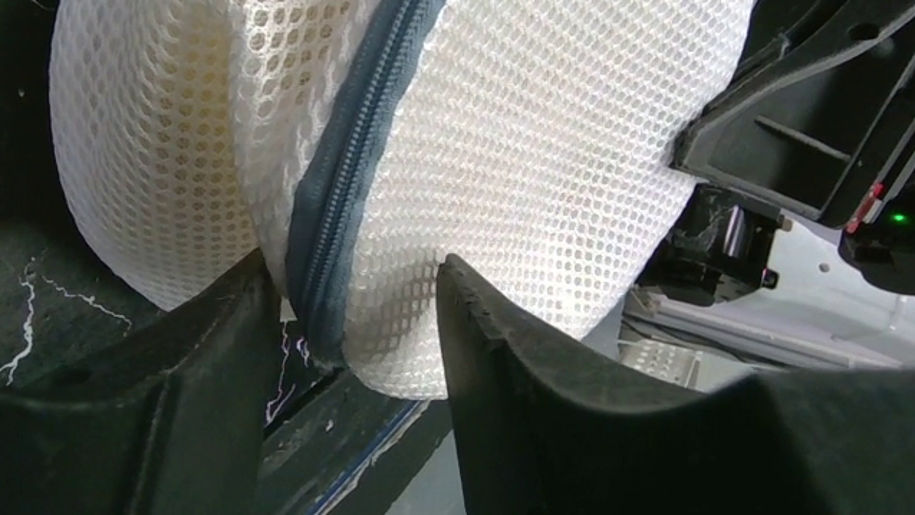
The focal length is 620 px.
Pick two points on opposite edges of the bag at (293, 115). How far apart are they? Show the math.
True size ≈ 18.2 cm
Endpoints: (52, 115), (695, 115)
Size in pixels = 695 − 52 = 643 px
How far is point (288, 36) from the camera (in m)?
0.115
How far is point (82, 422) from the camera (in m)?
0.044
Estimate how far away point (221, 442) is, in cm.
8.0
